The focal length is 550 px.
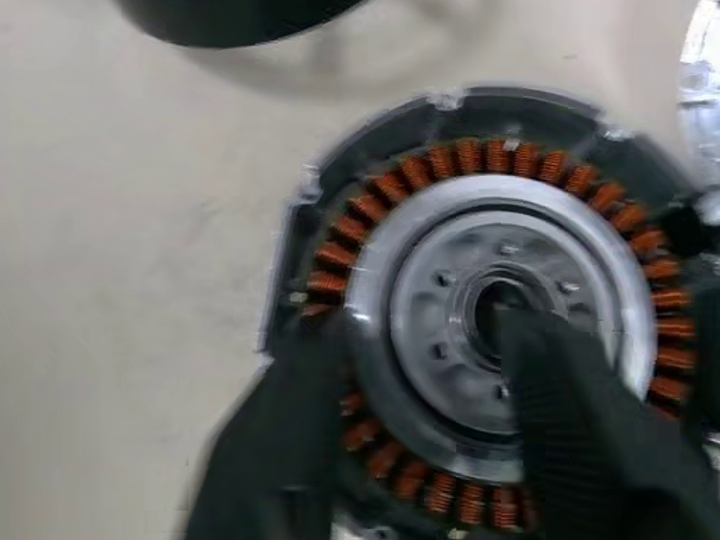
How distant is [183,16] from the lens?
0.112 metres

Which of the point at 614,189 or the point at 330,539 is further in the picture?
the point at 614,189

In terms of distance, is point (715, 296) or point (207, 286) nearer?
point (715, 296)

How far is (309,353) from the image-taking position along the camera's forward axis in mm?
76

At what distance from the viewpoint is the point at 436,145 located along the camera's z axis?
10.7 centimetres

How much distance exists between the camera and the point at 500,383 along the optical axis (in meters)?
0.098

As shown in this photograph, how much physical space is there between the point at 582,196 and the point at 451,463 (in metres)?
0.059

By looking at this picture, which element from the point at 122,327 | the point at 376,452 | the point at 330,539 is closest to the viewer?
the point at 330,539

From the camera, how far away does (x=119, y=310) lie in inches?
5.25

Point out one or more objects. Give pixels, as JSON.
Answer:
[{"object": "motor housing", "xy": [501, 336]}]

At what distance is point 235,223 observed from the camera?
5.33 inches

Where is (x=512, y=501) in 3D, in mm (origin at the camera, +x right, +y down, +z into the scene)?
(26, 39, 93)

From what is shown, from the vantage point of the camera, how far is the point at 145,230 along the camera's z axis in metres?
0.137

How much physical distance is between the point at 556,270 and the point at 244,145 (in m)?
0.082

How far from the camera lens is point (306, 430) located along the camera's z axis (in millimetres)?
64

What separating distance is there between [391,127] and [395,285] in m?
0.031

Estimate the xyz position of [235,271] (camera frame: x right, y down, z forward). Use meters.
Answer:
(-0.031, 0.000, 0.133)

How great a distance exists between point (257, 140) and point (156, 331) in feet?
0.177
